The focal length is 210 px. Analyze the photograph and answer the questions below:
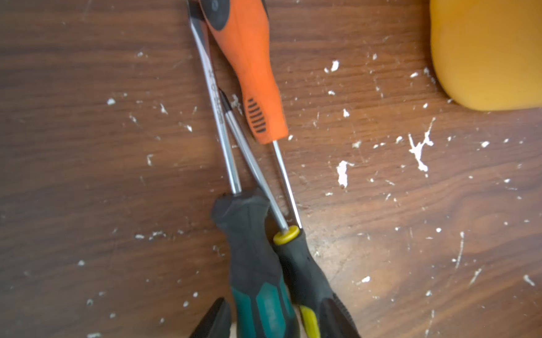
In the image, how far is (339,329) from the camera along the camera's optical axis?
2.68 inches

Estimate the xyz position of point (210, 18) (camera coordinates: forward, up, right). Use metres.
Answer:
(0.087, 0.056, -0.024)

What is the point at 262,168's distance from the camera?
108 millimetres

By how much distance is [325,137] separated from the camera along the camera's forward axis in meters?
0.117

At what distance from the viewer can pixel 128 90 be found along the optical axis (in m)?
0.093

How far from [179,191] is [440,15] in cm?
16.5

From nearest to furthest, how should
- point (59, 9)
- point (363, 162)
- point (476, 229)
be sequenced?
point (59, 9), point (363, 162), point (476, 229)

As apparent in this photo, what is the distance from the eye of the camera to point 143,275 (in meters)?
0.096

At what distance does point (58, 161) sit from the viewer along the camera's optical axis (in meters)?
0.087

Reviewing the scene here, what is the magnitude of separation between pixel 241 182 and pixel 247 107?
3.4cm

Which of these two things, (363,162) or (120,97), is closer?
(120,97)

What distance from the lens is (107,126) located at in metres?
0.091

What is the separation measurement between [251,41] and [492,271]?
0.758 feet

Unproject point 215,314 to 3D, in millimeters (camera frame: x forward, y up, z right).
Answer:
(77, -53, -21)

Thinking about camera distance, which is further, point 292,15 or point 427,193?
point 427,193

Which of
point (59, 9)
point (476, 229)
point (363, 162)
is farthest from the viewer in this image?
point (476, 229)

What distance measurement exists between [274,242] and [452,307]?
0.154 m

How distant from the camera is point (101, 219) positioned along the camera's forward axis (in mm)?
91

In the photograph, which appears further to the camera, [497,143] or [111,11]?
[497,143]

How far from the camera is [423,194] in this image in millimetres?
136

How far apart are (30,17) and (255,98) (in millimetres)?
90

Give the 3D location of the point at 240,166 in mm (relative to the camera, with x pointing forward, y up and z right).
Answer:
(105, 0, -15)

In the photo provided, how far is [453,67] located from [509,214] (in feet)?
0.422
